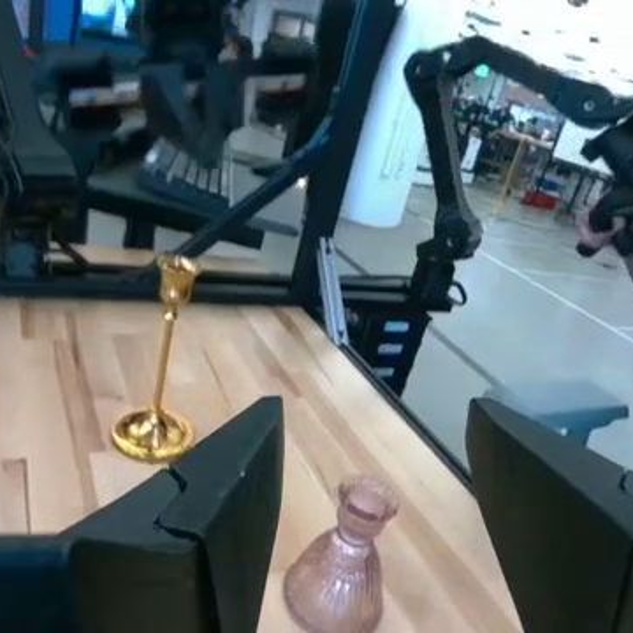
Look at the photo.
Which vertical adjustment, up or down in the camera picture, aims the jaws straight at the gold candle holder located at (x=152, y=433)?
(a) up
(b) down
(b)
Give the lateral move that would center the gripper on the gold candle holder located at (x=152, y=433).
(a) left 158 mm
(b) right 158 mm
(a)
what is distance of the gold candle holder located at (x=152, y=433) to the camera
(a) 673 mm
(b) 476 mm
(b)
